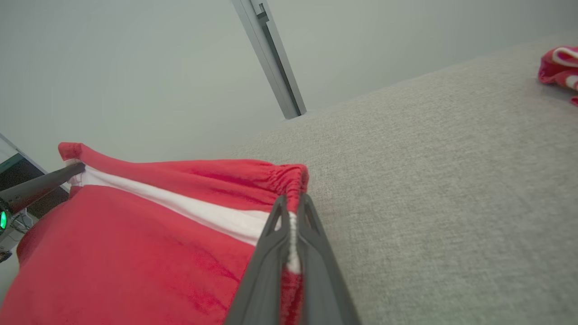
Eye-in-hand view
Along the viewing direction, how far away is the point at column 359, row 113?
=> Roughly 9.1 in from the viewpoint.
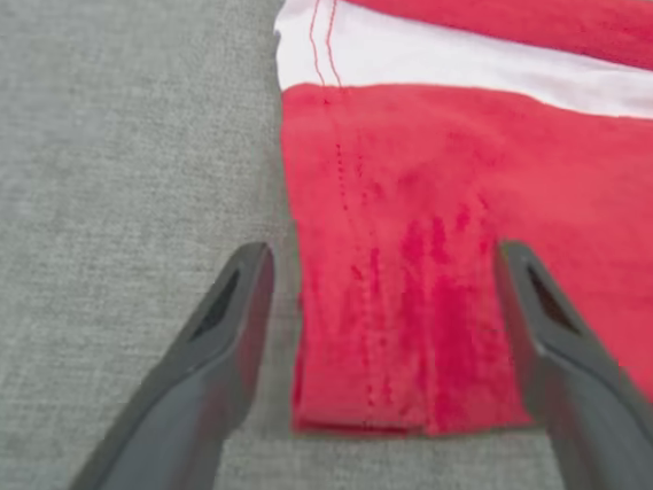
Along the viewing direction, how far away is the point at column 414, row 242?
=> Roughly 5.3 in from the viewpoint.
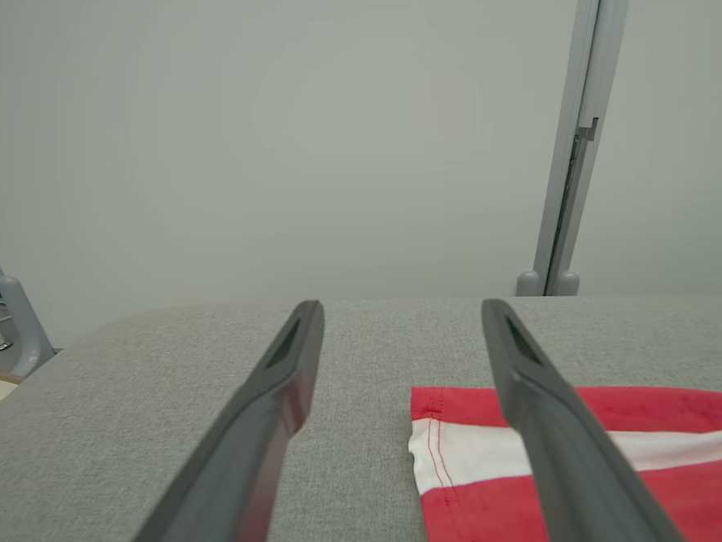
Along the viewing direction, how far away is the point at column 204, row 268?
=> Roughly 29.9 in from the viewpoint.
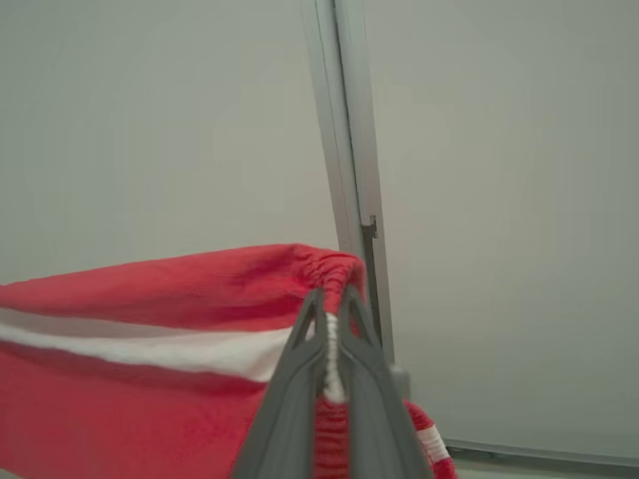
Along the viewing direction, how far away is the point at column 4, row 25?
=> Roughly 23.3 in from the viewpoint.
